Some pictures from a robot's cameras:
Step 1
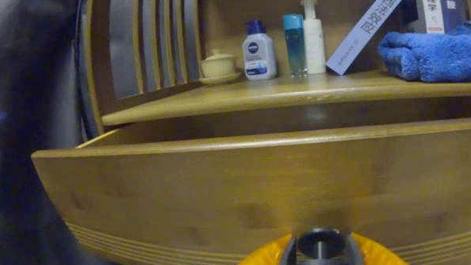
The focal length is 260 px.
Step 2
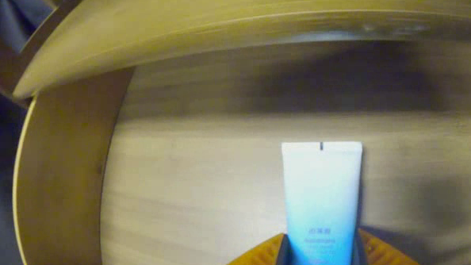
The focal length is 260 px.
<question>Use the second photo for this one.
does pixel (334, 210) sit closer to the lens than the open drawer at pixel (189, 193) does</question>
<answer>Yes</answer>
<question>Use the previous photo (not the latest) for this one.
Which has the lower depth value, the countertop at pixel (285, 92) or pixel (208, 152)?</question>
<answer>Pixel (208, 152)</answer>
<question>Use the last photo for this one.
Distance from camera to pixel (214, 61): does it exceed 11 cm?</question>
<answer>Yes</answer>
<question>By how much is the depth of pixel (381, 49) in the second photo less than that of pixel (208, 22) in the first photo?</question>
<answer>37.5 cm</answer>
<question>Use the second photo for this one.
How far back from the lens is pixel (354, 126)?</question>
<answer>18.8 cm</answer>
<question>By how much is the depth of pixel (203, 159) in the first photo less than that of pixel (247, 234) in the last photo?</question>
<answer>3.8 cm</answer>
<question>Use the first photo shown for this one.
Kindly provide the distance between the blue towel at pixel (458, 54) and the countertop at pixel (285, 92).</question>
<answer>17.6 cm</answer>
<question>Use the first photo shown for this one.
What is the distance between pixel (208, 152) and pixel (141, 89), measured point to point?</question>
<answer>31.1 cm</answer>
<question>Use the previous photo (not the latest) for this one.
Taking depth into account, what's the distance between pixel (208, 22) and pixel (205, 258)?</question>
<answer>57.5 cm</answer>
